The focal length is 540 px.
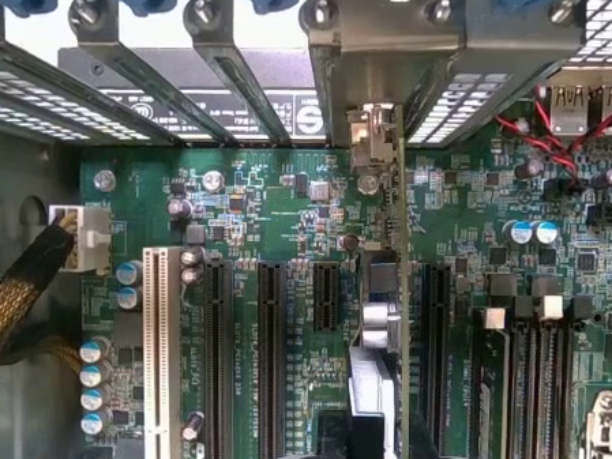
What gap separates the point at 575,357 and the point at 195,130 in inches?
6.35

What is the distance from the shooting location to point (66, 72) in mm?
117

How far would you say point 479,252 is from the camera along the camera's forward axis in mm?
198

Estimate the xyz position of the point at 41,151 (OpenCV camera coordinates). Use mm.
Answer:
(-93, -27, 196)

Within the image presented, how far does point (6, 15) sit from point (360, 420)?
10.6 centimetres

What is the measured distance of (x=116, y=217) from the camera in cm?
20.7

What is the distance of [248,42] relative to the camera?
9.9cm

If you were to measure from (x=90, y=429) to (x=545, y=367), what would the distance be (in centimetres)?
17.2

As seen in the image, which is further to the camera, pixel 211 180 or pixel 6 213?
pixel 211 180

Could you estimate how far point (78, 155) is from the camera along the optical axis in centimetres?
21.4

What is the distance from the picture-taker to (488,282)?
19.8 centimetres

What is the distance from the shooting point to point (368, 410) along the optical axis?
0.406 ft

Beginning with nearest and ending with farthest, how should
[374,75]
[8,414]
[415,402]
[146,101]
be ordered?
1. [374,75]
2. [146,101]
3. [8,414]
4. [415,402]

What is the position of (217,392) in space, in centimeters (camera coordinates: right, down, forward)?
(-3.3, 6.1, 20.0)

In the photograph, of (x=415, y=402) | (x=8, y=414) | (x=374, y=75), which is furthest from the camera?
(x=415, y=402)

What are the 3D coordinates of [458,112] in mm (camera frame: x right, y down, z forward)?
(39, -30, 138)

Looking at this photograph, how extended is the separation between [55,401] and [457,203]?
0.17 metres

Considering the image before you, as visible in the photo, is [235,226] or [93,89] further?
[235,226]

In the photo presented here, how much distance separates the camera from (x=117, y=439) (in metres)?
0.20

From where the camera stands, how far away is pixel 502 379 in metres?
0.20

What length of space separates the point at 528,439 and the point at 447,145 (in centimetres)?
11.5

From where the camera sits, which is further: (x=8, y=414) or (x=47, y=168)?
(x=47, y=168)
